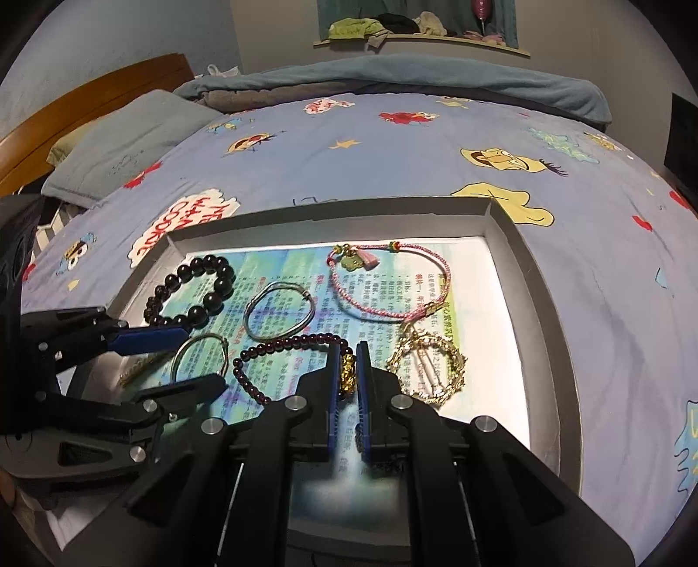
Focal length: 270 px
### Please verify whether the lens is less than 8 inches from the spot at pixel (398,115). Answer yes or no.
no

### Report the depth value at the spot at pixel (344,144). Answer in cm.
It's about 38.6 centimetres away.

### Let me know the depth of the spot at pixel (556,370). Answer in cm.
It's roughly 8.4 centimetres from the lens.

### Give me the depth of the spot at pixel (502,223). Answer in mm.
I'd estimate 148 millimetres.

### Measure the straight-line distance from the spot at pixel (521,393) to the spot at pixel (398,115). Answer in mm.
roughly 576 millimetres

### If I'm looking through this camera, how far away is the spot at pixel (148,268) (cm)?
20.3 centimetres, roughly.

